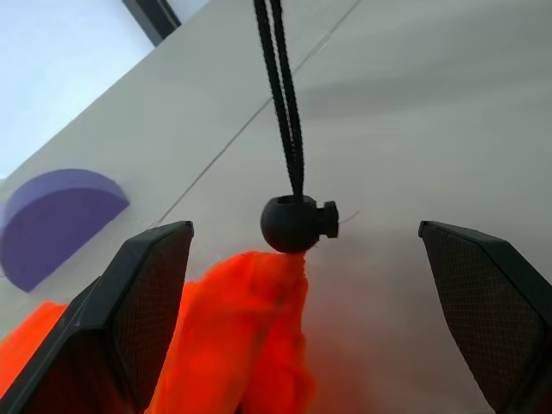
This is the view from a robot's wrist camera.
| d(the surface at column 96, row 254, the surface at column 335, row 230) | 9.1 inches |
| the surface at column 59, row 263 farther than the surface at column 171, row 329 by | 7.7 inches |
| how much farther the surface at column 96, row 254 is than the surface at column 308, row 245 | 6.6 inches |
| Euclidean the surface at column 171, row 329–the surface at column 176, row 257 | 0.7 inches |
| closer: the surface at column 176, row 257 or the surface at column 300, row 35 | the surface at column 176, row 257 |
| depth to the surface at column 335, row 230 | 3.7 inches |
